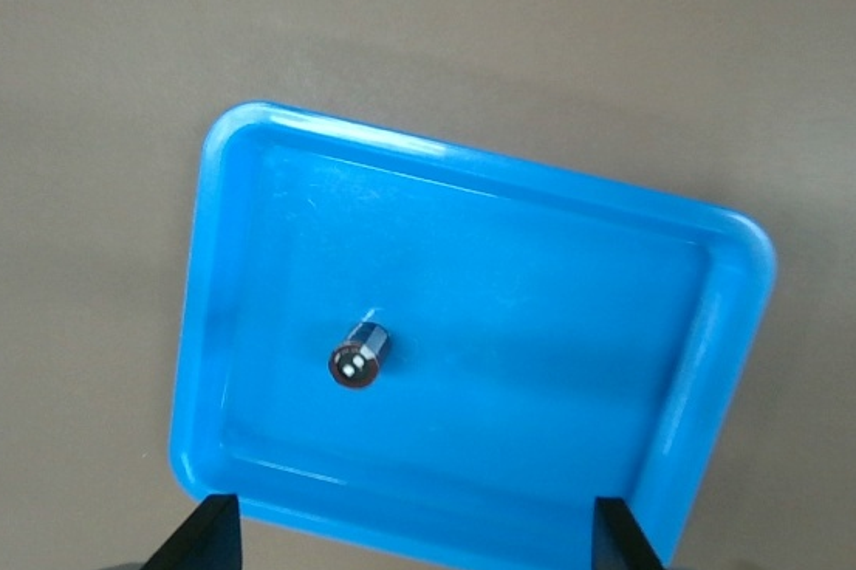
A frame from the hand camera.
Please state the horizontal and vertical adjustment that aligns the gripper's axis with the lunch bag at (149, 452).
No lunch bag in view, so I can't say.

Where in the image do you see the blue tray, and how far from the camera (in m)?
(540, 329), 0.383 m

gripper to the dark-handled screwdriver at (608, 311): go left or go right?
This photo doesn't show any dark-handled screwdriver.

